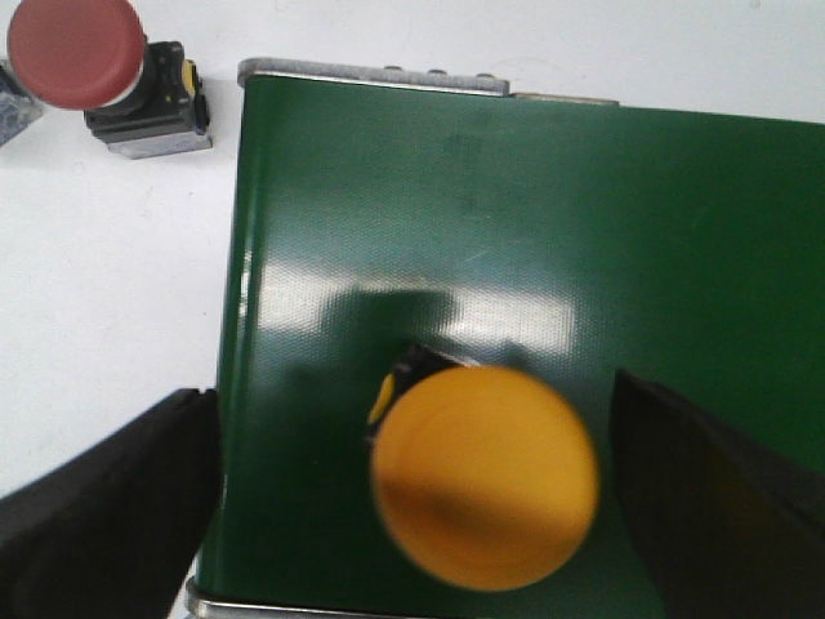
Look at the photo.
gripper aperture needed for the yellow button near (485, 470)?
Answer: 43 mm
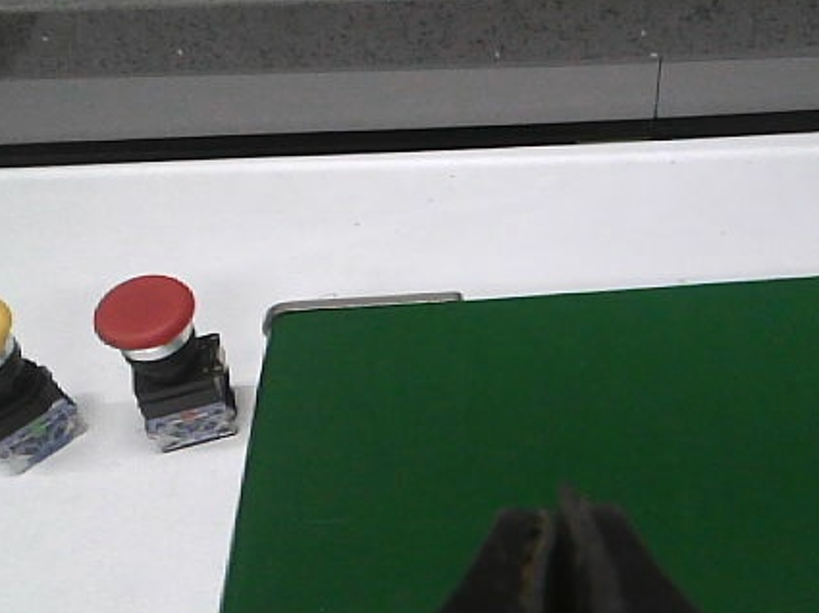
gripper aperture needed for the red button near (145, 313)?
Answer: 38 mm
